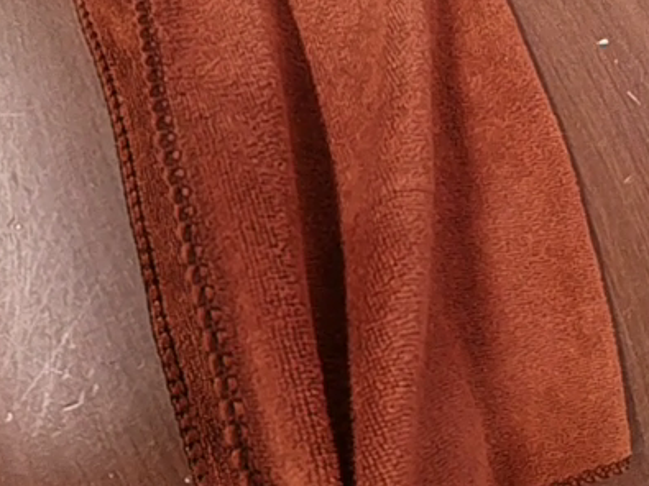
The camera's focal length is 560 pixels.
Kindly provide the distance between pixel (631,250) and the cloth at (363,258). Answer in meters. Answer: Straight line: 0.093 meters.
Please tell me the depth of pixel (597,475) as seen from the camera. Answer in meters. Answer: It's 0.157 meters away.
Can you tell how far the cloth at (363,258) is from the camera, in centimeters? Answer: Around 16.2 centimeters.
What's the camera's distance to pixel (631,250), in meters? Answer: I'd estimate 0.169 meters.
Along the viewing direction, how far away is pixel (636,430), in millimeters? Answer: Around 161 millimeters.
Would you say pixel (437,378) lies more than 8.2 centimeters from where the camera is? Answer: yes
